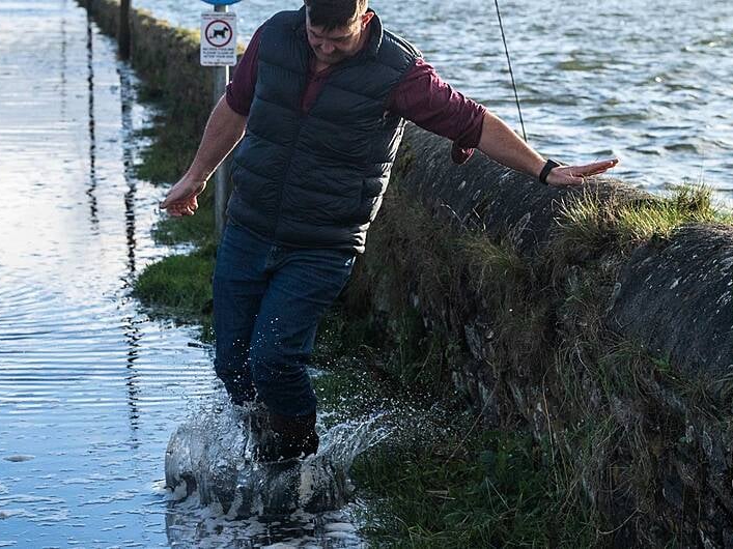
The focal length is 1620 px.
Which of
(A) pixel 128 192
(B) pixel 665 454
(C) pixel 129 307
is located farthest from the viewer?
(A) pixel 128 192

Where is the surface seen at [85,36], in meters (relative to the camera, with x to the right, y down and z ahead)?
(-6.96, -5.90, 39.89)

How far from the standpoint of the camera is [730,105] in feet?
64.9

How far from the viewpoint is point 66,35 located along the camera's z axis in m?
39.8

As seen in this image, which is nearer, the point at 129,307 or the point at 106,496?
the point at 106,496

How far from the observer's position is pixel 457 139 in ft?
17.1

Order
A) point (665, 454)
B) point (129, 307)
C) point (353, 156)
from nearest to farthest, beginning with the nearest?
point (665, 454)
point (353, 156)
point (129, 307)

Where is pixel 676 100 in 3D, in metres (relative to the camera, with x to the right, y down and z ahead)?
(3.88, -2.18, 20.44)

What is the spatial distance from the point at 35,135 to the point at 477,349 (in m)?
12.2

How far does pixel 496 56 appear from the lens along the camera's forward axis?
98.7 feet

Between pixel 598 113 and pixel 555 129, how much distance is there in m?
2.13

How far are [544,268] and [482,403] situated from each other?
2.55 ft

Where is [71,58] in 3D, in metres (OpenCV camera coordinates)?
(-5.71, -4.18, 31.07)

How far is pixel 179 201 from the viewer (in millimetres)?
5562

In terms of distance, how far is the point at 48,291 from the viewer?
9141 millimetres

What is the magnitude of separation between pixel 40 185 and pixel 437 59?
16.2 meters

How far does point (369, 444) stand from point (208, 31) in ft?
15.6

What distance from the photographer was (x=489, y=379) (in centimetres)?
591

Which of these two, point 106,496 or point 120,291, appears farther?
point 120,291

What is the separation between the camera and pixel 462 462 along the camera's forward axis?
5.62m

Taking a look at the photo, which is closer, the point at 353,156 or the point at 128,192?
the point at 353,156

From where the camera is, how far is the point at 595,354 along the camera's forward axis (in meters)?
4.82

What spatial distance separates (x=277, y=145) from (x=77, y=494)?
1456 millimetres
